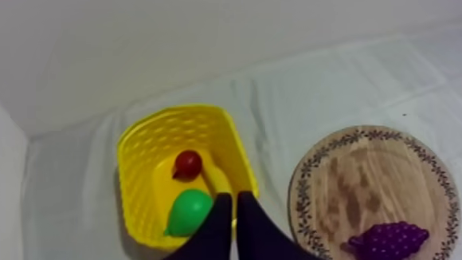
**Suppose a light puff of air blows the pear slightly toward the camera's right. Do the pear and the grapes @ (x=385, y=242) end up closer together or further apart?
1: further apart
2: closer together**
2: closer together

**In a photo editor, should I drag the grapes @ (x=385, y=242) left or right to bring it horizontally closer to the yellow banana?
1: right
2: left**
2: left

